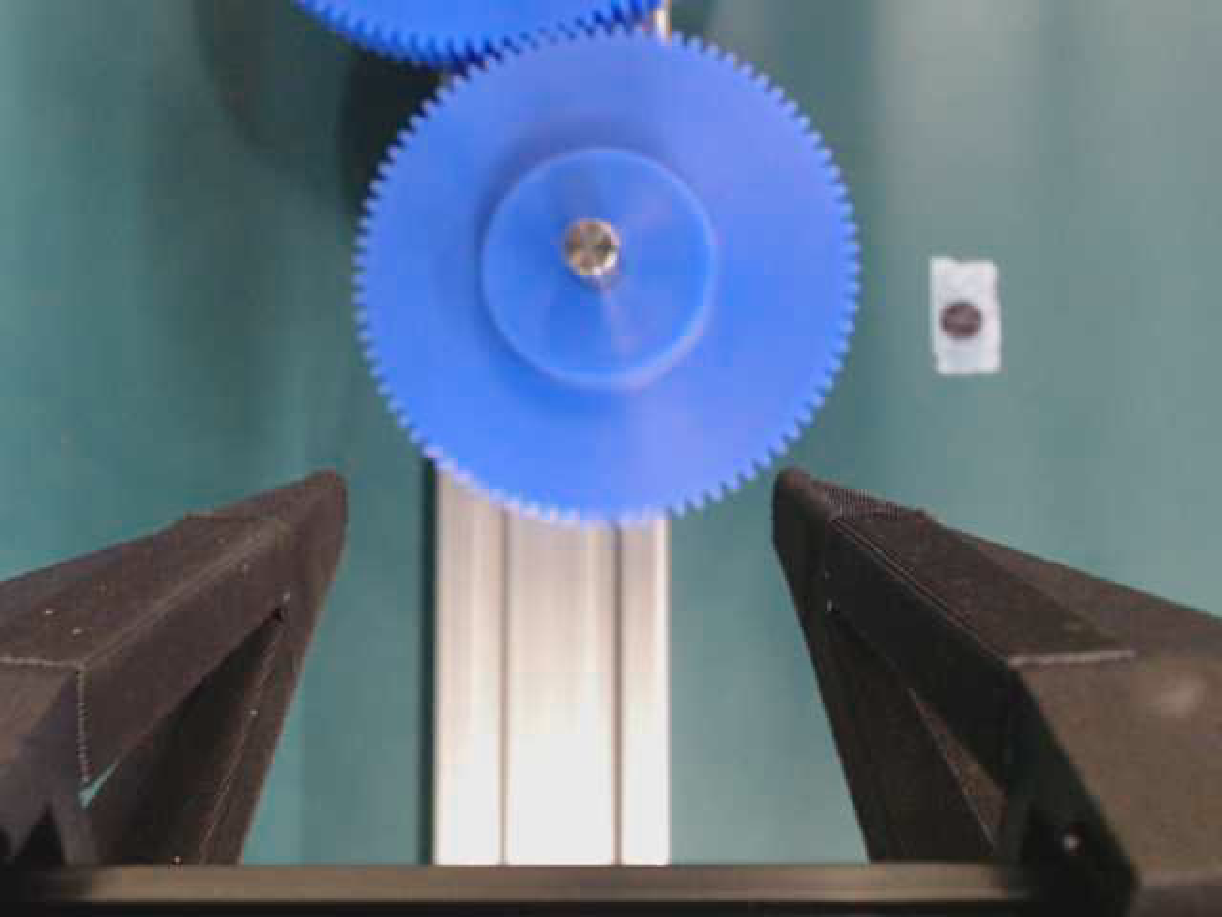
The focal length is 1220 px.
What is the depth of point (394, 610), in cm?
34.7
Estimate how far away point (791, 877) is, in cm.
8.2
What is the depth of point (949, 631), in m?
0.107
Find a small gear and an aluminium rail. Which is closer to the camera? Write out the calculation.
Small gear: at (608, 277), depth ≈ 27.7 cm
Aluminium rail: at (550, 709), depth ≈ 33.2 cm
Comparison: 27.7 < 33.2
Answer: small gear
